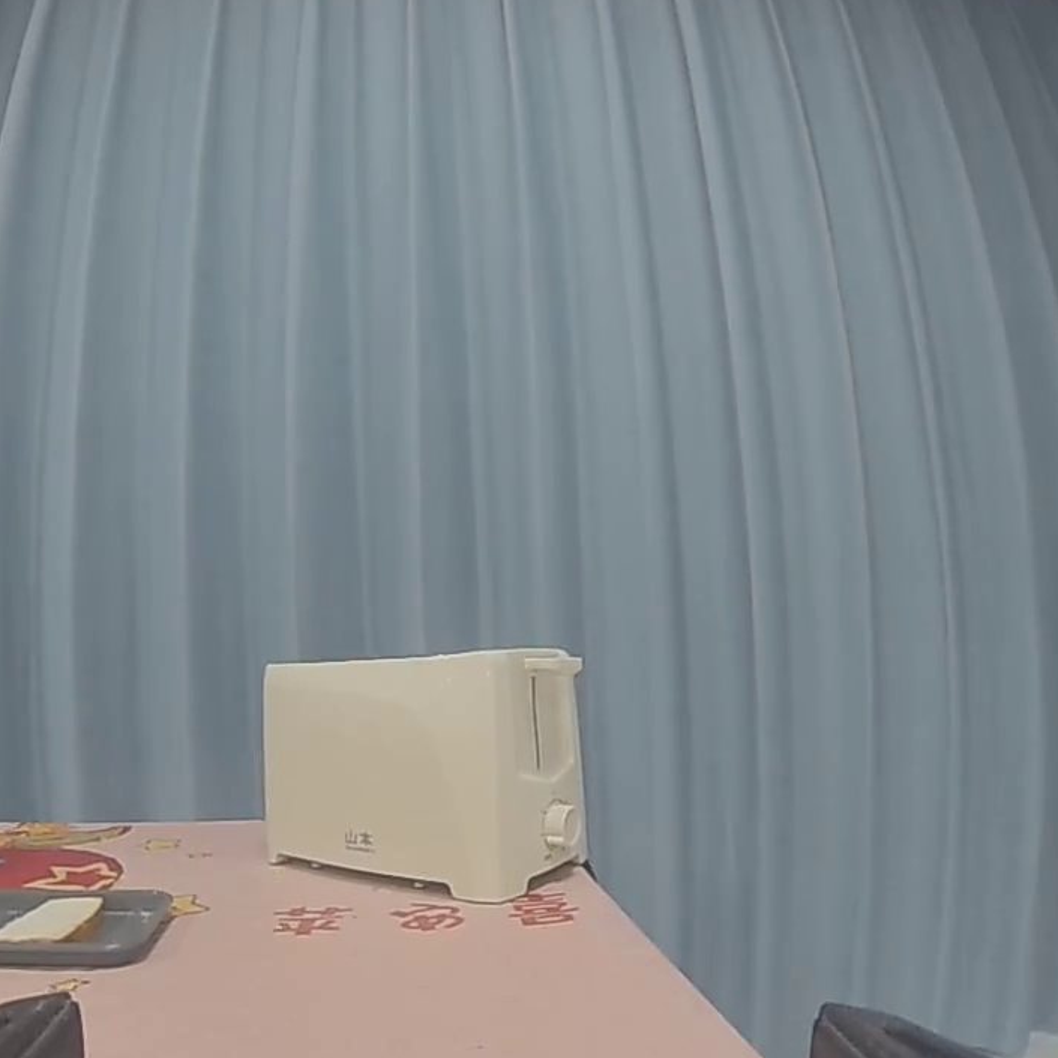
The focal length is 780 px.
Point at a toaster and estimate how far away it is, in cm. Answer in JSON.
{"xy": [438, 770], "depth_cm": 50.0}
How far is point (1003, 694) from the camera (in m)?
1.36
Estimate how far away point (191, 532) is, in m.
1.25
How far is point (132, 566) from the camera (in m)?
1.26
